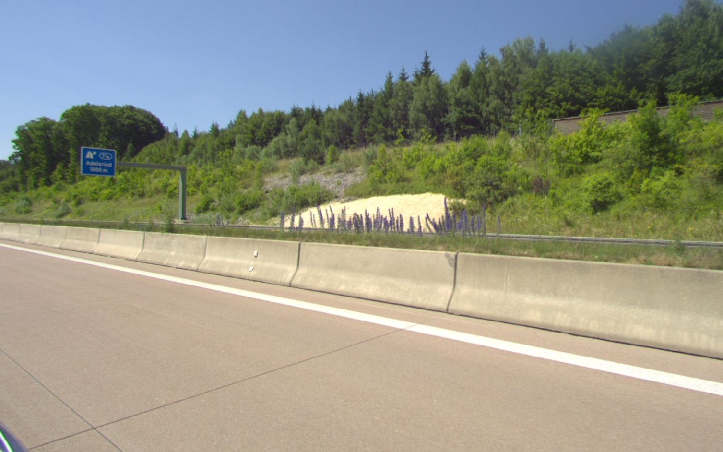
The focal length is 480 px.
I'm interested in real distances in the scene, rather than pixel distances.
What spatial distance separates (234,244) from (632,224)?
74.9ft

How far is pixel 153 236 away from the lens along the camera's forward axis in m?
13.5

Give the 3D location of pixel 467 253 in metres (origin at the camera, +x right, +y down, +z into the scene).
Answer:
(1.55, 0.39, 6.94)

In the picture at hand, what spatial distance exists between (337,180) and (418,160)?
490 inches

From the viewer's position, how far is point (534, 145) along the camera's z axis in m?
38.6

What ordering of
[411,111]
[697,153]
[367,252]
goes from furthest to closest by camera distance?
[411,111]
[697,153]
[367,252]

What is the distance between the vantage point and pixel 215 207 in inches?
2480

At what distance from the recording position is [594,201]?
2851 cm

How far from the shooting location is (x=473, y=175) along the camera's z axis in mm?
35186

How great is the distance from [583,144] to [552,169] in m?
3.01

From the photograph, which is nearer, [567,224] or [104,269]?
[104,269]

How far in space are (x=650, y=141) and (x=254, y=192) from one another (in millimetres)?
45227

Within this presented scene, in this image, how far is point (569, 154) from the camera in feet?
114

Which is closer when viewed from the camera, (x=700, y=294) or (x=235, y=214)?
(x=700, y=294)

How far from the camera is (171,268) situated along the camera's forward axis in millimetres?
12182

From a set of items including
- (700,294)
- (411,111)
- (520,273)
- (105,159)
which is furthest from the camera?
(411,111)

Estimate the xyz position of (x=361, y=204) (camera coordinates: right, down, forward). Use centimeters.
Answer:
(7, -202, 4506)

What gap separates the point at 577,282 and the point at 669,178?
90.8ft

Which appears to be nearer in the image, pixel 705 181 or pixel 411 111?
pixel 705 181

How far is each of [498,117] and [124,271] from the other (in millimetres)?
60989

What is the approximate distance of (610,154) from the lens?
3226 centimetres

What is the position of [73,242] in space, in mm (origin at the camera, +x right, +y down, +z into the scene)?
(-10554, 561, 18081)

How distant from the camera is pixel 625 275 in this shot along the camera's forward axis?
521 cm
